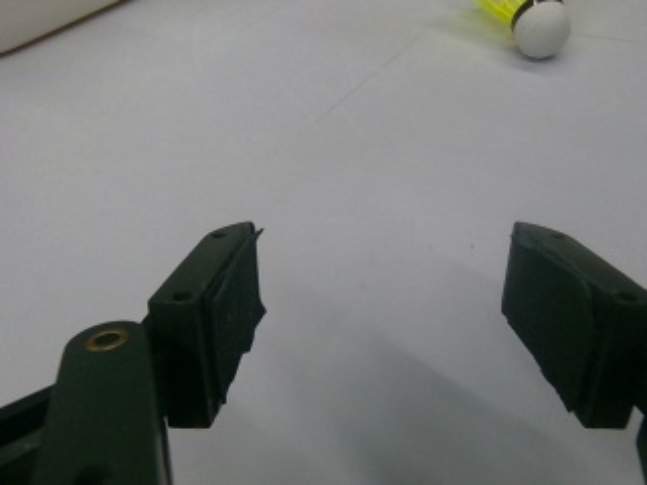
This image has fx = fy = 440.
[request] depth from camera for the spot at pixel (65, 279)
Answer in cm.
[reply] About 16.9 centimetres.
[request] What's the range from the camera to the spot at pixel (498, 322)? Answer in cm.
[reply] About 12.9 centimetres.
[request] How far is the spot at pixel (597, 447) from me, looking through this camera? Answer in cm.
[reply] About 10.4 centimetres.
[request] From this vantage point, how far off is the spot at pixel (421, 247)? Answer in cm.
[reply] About 15.3 centimetres.
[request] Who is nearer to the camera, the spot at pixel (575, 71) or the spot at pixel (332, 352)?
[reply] The spot at pixel (332, 352).
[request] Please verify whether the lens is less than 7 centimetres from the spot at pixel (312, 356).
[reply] No.
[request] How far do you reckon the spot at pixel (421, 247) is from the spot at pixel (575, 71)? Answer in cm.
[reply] About 14.0 centimetres.
